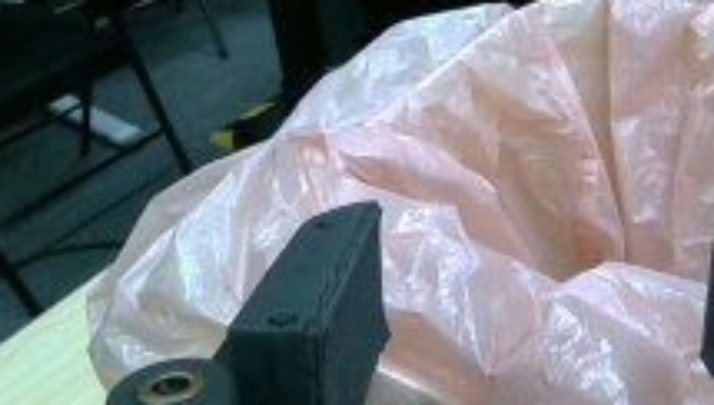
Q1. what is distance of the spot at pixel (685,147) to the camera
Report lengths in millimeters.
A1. 207mm

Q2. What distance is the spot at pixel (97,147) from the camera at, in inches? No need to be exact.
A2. 79in

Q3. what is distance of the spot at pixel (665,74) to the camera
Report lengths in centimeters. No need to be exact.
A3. 22cm

